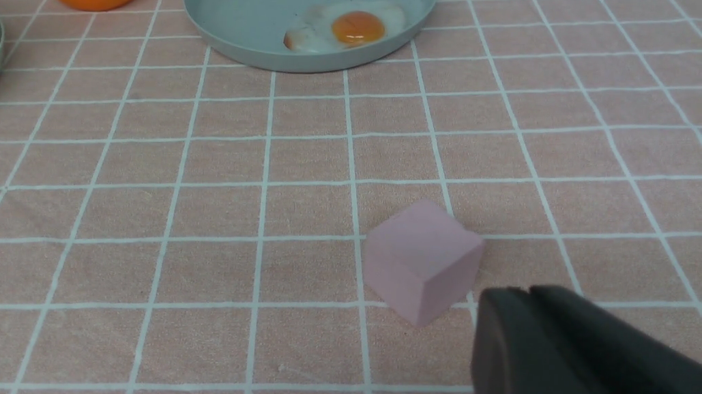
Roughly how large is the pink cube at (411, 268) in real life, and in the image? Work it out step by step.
Actual span ≈ 4.7 cm
Edges: (382, 299), (458, 221)
Span in pixels = √((458 - 382)² + (299 - 221)²) = 109 px
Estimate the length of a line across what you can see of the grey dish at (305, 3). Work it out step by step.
Actual span ≈ 18.3 cm
Edges: (184, 3), (435, 3)
Span in pixels = 435 - 184 = 251 px
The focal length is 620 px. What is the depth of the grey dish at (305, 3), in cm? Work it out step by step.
Depth = focal length · actual span / span in pixels = 620 · 18.3 / 251 = 45.2 cm
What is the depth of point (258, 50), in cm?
40.3
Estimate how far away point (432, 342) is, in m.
0.256
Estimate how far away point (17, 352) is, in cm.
26.7
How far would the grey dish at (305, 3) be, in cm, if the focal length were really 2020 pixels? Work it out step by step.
Depth = focal length · actual span / span in pixels = 2020 · 18.3 / 251 = 147.3 cm
